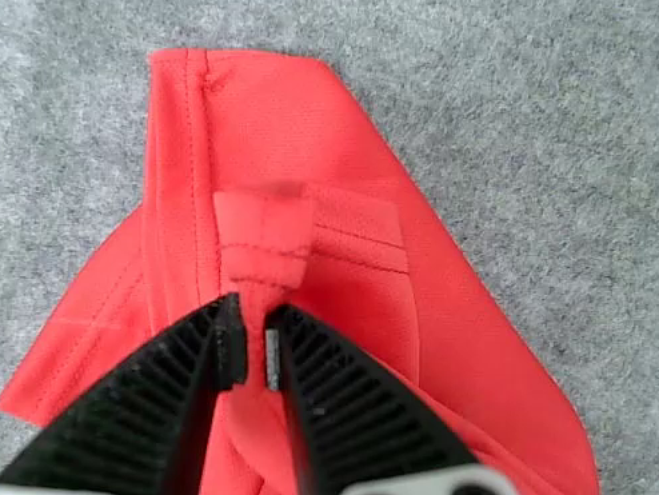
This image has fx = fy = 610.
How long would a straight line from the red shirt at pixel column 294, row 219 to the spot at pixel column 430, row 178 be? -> Approx. 9 centimetres
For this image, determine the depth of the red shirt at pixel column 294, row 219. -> Approx. 13 centimetres
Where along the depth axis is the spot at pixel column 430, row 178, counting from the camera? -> Approx. 21 centimetres
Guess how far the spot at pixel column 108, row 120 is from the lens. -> Approx. 19 centimetres
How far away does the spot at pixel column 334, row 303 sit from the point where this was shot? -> Approx. 18 centimetres
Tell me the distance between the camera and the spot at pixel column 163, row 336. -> Approx. 11 centimetres
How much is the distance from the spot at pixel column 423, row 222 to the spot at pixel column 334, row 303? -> Approx. 4 centimetres
